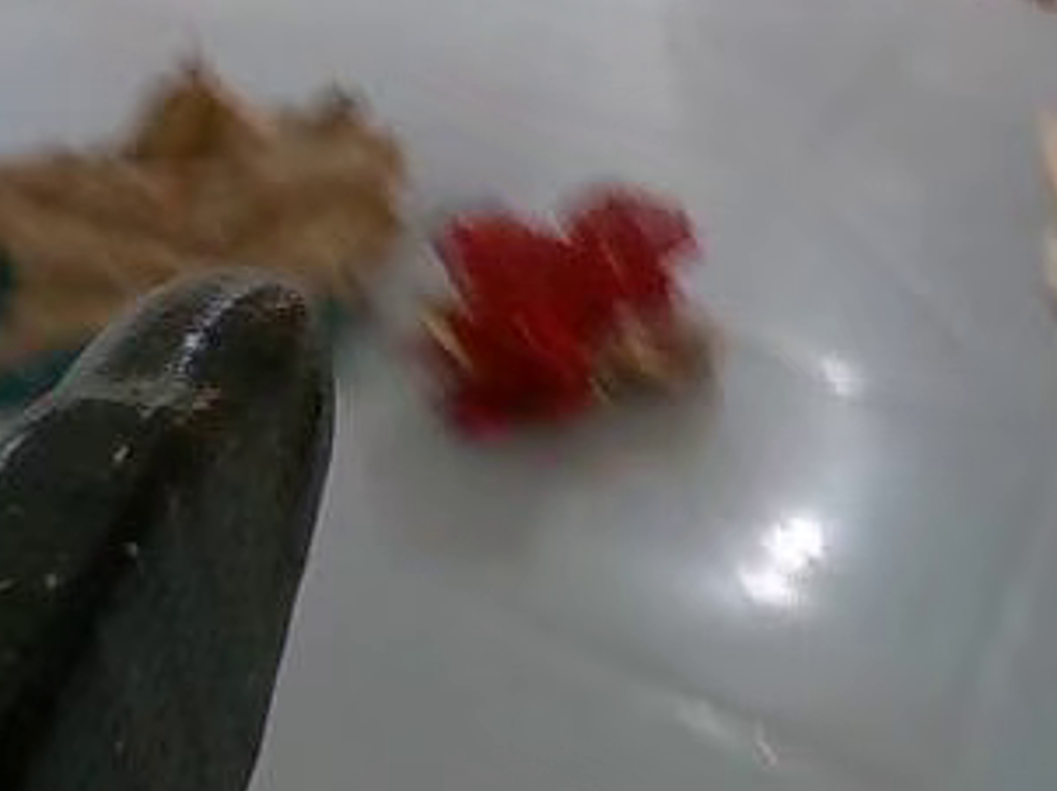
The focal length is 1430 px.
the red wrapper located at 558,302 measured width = 6.6 centimeters.
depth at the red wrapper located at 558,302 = 33.1 centimeters.
